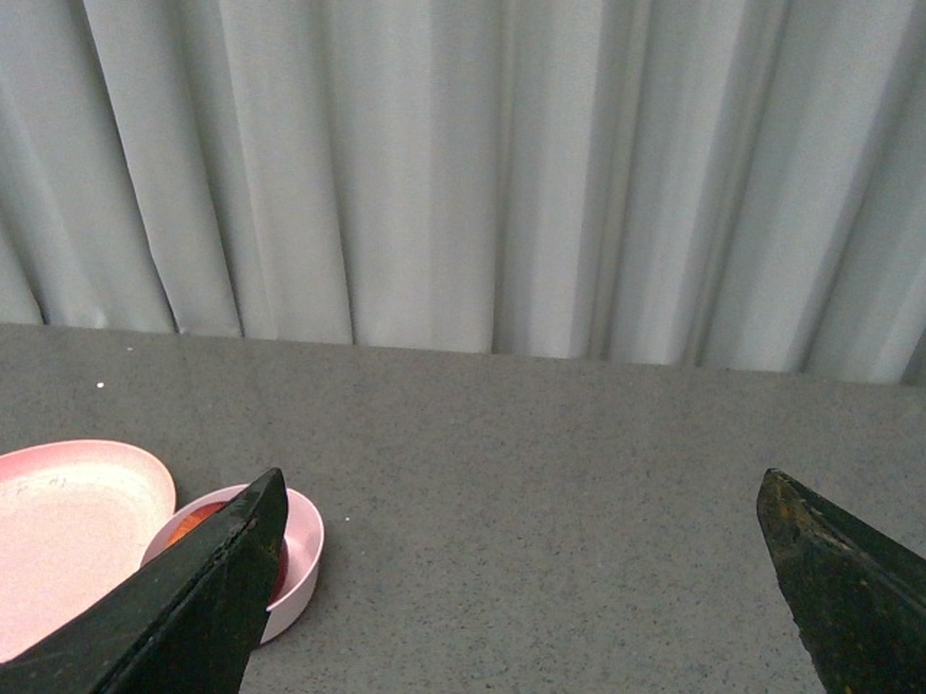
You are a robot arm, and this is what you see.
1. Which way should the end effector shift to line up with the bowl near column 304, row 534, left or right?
Left.
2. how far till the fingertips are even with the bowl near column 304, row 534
22.7 cm.
